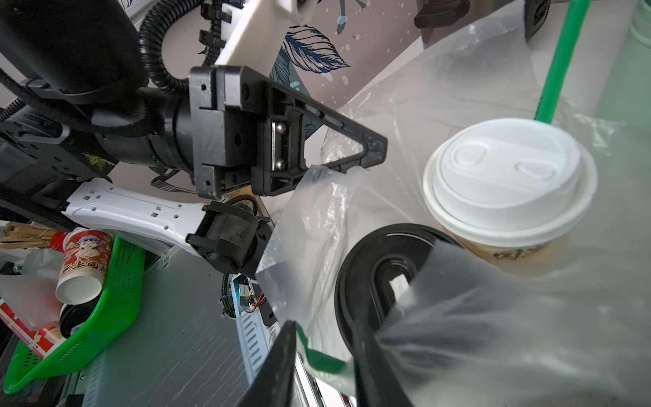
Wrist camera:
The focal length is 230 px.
[request] Along the gripper's axis, how far is the white lid at (509, 178) ahead of the jaws? (in millimetres) Answer in JSON.
[reply] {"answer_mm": 54}
[request] Would the tool's pointing direction hit within 50 millimetres of the white lid at (509, 178)? Answer in JSON.
[reply] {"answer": false}
